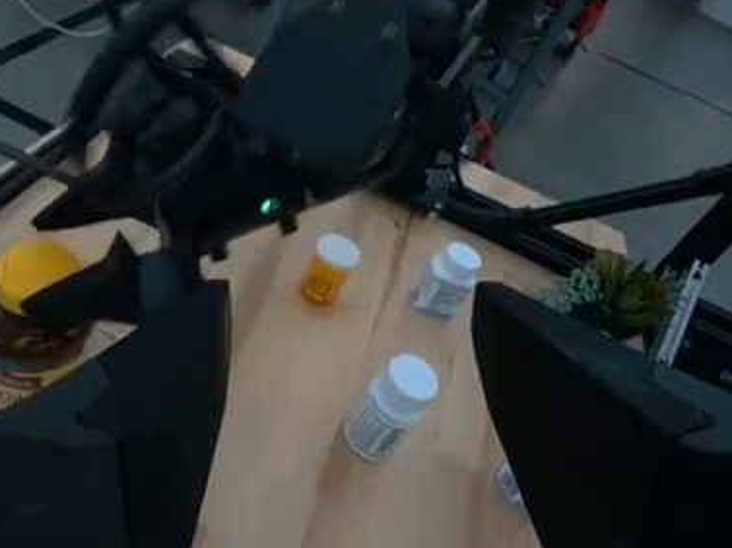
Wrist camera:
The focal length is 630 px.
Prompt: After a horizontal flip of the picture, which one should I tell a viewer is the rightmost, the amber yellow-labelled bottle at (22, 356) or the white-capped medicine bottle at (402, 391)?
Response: The amber yellow-labelled bottle

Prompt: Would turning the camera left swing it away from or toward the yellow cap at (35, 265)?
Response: Toward

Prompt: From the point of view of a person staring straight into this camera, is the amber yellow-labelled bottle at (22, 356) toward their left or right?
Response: Right

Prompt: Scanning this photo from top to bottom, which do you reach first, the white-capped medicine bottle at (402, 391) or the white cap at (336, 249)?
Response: The white cap

